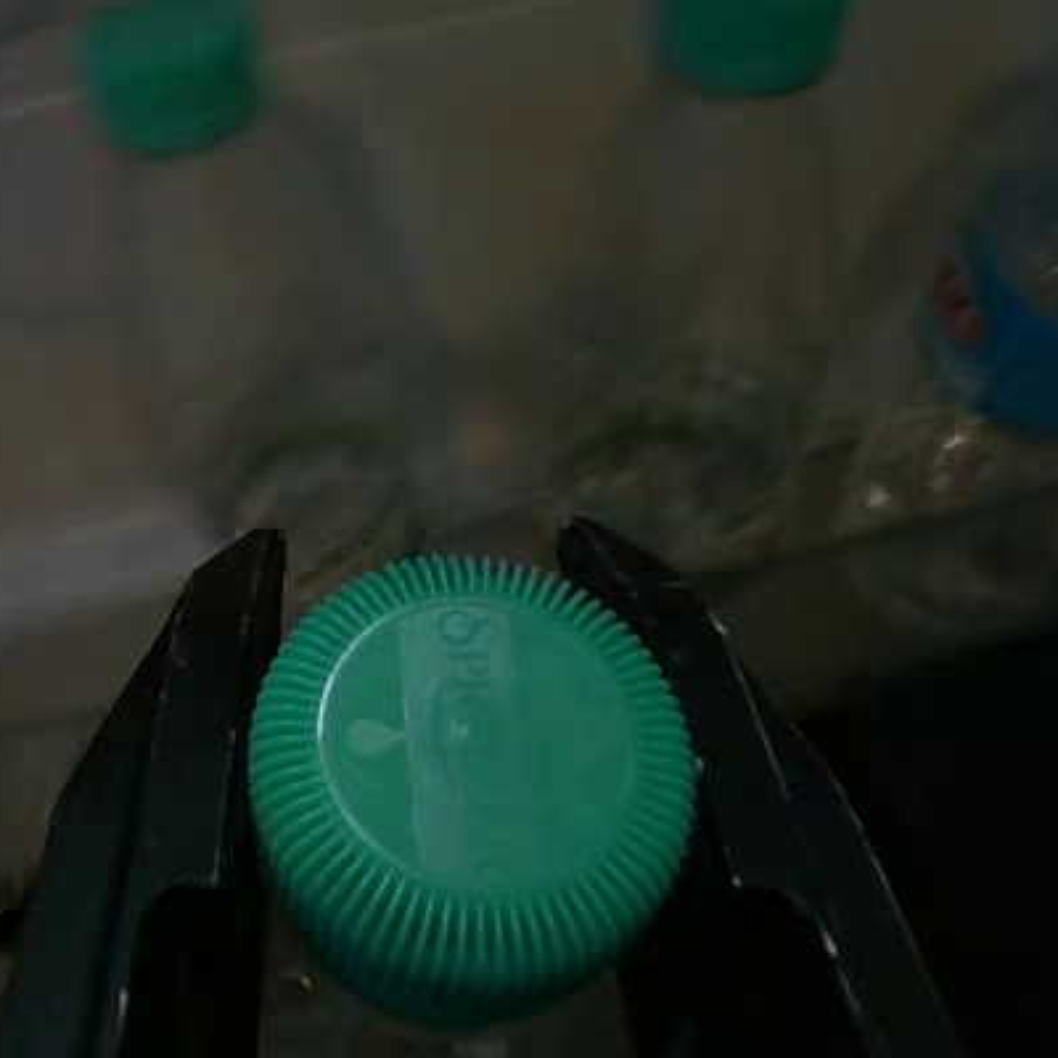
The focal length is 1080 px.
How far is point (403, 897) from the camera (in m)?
0.07
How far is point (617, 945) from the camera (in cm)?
6.7
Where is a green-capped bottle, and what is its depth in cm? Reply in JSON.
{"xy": [472, 776], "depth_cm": 6.9}
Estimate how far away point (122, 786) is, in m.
0.08
